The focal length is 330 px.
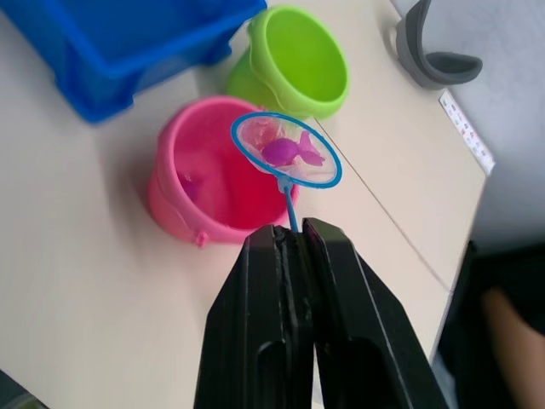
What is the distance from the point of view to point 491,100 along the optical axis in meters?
0.659

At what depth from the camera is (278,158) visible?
0.668ft

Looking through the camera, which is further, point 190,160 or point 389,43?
point 389,43

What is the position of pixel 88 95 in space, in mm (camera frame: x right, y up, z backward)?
(-138, 80, -246)

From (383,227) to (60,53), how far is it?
38.7 centimetres

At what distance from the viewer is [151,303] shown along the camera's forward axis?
0.258 m

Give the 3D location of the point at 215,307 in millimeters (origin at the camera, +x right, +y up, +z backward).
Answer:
(-11, -20, -64)

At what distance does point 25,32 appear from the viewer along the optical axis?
0.834 ft

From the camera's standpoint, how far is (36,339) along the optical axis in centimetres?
21.4

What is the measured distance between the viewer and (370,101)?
0.501 meters

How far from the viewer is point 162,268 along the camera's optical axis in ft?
0.888

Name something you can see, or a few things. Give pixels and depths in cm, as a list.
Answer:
- pink fish [289, 152]: 20.9 cm

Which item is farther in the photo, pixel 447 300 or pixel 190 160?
pixel 447 300

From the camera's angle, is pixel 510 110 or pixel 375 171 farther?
pixel 510 110

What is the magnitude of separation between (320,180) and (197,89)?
0.207 metres

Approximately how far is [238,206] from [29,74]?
7.72 inches

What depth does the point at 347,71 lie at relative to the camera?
13.27 inches

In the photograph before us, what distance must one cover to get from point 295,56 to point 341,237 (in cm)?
31.1
